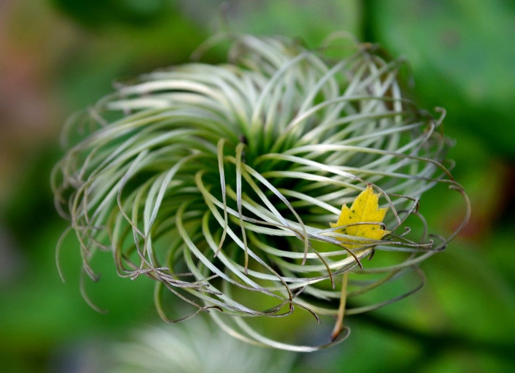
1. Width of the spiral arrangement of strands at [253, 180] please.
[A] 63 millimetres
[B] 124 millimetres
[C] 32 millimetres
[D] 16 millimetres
[A]
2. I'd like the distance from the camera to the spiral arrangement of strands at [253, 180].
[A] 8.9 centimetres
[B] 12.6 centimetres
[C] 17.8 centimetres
[B]
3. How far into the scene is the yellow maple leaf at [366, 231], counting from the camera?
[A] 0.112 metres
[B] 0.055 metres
[A]
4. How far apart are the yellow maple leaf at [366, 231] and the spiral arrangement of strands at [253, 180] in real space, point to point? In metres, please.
0.022 metres.
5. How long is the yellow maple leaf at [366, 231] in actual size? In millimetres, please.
22 millimetres.
